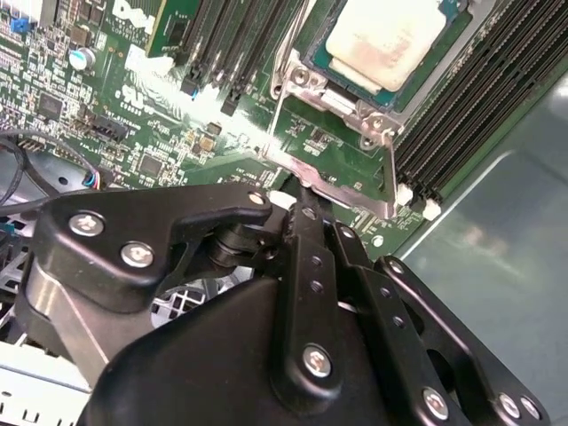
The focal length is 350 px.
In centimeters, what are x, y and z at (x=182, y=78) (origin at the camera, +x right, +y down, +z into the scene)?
(-5.0, -6.7, 17.6)

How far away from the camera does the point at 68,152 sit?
19.9 centimetres

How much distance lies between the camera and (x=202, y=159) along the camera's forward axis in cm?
20.0

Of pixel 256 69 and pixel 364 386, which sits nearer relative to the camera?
pixel 364 386

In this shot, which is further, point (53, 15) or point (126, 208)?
point (53, 15)

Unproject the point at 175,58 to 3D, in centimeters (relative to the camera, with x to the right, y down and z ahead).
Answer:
(-4.9, -7.0, 16.0)

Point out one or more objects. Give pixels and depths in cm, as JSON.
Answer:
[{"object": "cpu cover", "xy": [381, 124], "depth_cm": 18.1}]

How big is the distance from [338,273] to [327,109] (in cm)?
10.3

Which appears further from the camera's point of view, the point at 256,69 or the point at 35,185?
the point at 35,185

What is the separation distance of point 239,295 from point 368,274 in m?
0.040

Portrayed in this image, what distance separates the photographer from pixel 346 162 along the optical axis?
20.0 cm

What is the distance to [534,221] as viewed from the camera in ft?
0.531

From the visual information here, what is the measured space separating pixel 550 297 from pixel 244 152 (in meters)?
0.237

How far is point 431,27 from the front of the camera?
0.509 feet

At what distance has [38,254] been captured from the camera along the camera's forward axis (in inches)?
2.64

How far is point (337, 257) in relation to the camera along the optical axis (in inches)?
4.45

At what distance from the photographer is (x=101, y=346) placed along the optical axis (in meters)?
0.060

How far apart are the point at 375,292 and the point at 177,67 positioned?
0.142 m
